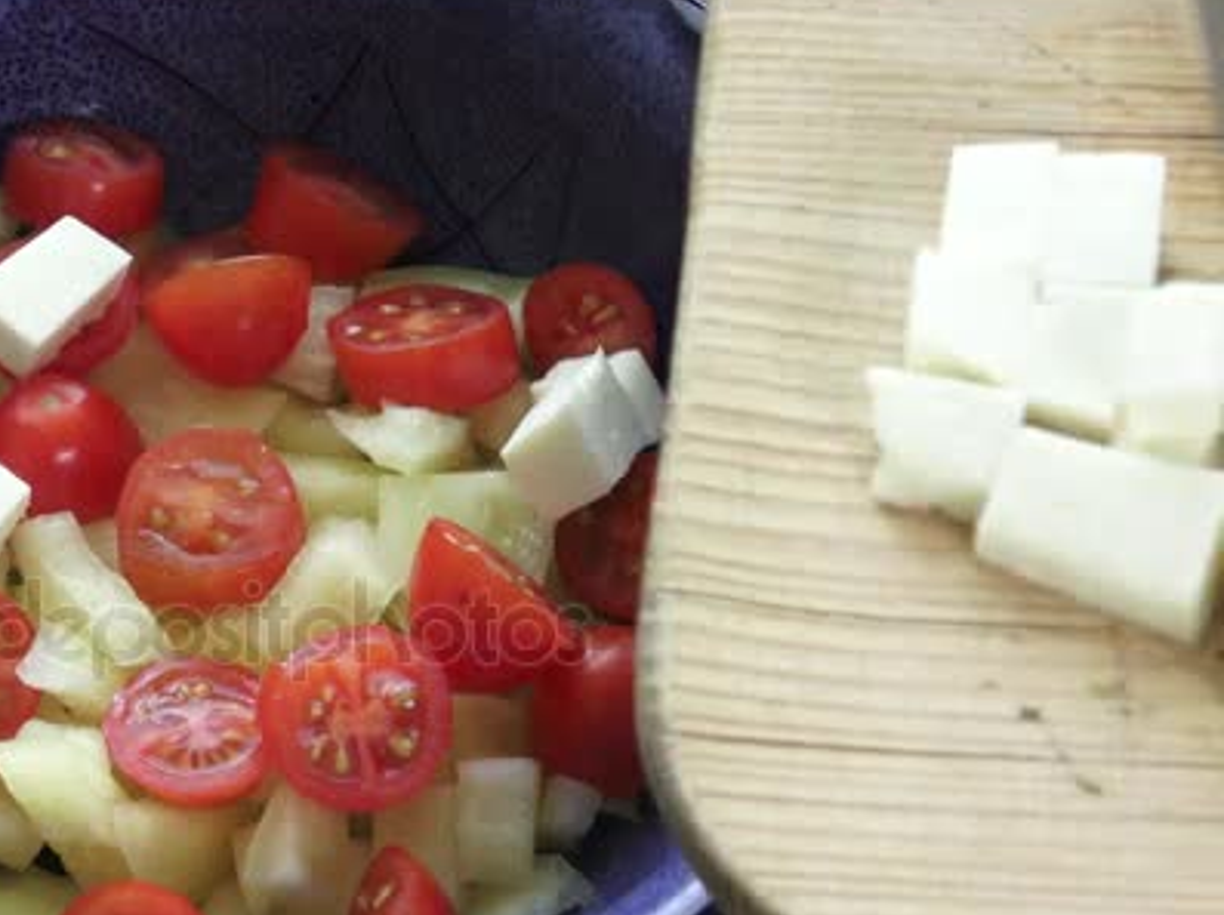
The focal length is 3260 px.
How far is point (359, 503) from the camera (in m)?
0.43
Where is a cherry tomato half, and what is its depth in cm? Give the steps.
Position in the image: (208, 522)
Edges: (131, 583), (279, 460)
Size in pixels = sqrt((279 - 131)**2 + (583 - 460)**2) = 192 px
True size ~ 2.5 cm
Depth = focal length * true size / size in pixels = 3260 * 2.5 / 192 = 42.4 cm
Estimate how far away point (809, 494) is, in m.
0.36
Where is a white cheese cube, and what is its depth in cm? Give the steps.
Position in the image: (575, 439)
Edges: (538, 509), (612, 371)
Size in pixels = sqrt((612 - 538)**2 + (509 - 371)**2) = 157 px
True size ~ 2.0 cm
Depth = focal length * true size / size in pixels = 3260 * 2.0 / 157 = 41.5 cm
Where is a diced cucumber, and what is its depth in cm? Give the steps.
Position in the image: (300, 599)
Edges: (186, 651), (380, 556)
Size in pixels = sqrt((380 - 186)**2 + (651 - 556)**2) = 216 px
True size ~ 2.8 cm
Depth = focal length * true size / size in pixels = 3260 * 2.8 / 216 = 42.3 cm
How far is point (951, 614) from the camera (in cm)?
35.1
